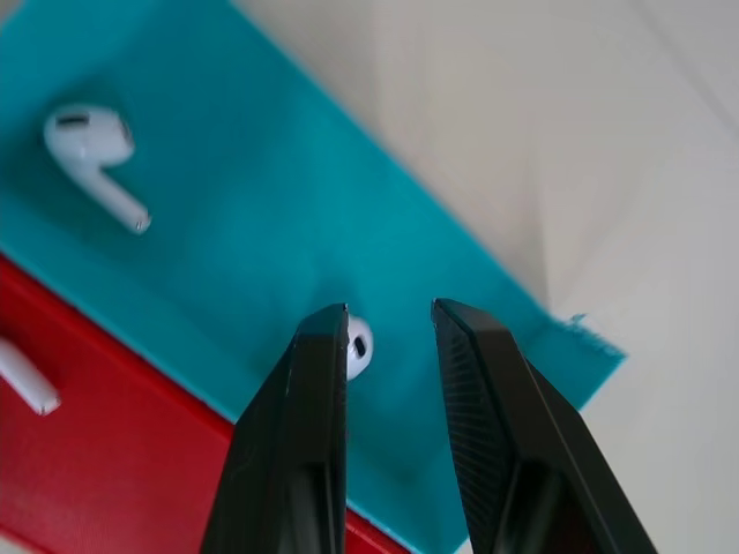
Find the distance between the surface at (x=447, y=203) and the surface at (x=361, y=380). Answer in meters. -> 0.070m
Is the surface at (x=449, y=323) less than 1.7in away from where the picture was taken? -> no
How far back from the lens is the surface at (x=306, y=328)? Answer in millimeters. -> 82mm
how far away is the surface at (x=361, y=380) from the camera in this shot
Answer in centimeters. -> 15.0cm
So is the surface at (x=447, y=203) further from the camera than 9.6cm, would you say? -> yes
